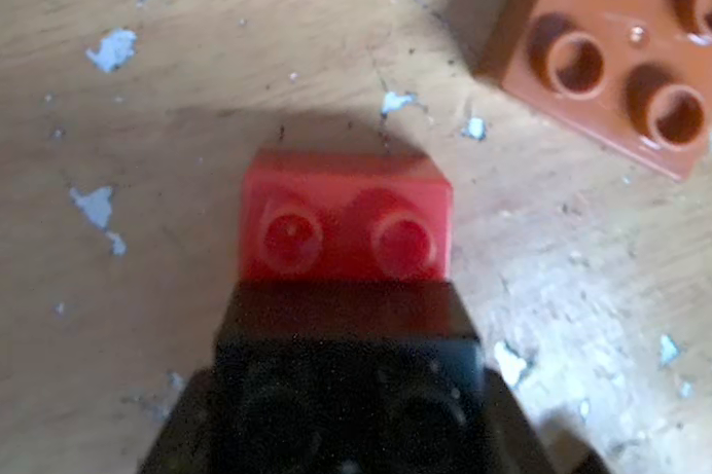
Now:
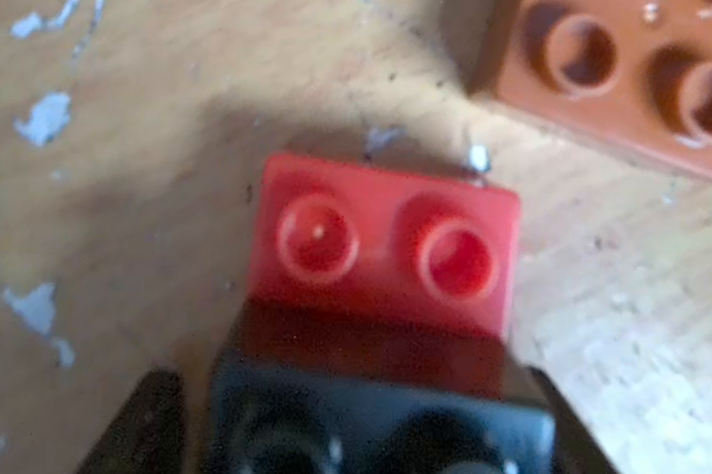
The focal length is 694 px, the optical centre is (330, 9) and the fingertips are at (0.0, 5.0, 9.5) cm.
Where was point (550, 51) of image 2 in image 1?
[550, 58]
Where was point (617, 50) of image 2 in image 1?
[604, 64]
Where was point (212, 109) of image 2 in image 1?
[256, 60]
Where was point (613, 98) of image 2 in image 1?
[595, 102]
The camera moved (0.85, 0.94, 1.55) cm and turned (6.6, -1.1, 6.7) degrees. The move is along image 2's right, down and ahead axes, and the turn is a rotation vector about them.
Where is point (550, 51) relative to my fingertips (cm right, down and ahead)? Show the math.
Match in image 1: (550, 58)
Lens distortion: small
Corrected for the turn = (550, 58) rotated by (-6.6, 1.1, -6.7) degrees = (577, 112)
Shift in y = 112 - 51 = 61 px
Pixels from centre = 112 - 9 = 103 px
Depth = (focal length * move down - pixels from centre * move ahead) / shift = (694 * 0.94 - 103 * 1.55) / 61 = (652.36 - 159.65) / 61 = 492.71 / 61 = 8.1 cm
Right of the camera = (x - centre x) * depth / focal length = (550 - 330) * 8.1 / 694 = 2.6 cm
Down from the camera = (y - centre y) * depth / focal length = (51 - 9) * 8.1 / 694 = 0.5 cm
From the fingertips = (right, down, depth) - fingertips = (2.6, 0.5, 8.1) - (0.0, 5.0, 9.5) = (2.6, -4.5, -1.4) cm
If I closed now, would that point be between the fingertips? no
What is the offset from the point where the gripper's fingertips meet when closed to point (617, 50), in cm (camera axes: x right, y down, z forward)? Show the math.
Match in image 1: (604, 64)
Lens distortion: small
Corrected for the turn = (604, 64) rotated by (-6.6, 1.1, -6.7) degrees = (633, 112)
Shift in y = 112 - 50 = 62 px
Pixels from centre = 112 - 9 = 103 px
Depth = (focal length * move down - pixels from centre * move ahead) / shift = (694 * 0.94 - 103 * 1.55) / 62 = (652.36 - 159.65) / 62 = 492.71 / 62 = 7.9 cm
Right of the camera = (x - centre x) * depth / focal length = (617 - 330) * 7.9 / 694 = 3.3 cm
Down from the camera = (y - centre y) * depth / focal length = (50 - 9) * 7.9 / 694 = 0.5 cm
From the fingertips = (right, down, depth) - fingertips = (3.3, 0.5, 7.9) - (0.0, 5.0, 9.5) = (3.3, -4.5, -1.6) cm
If I closed now, would that point be between the fingertips? no
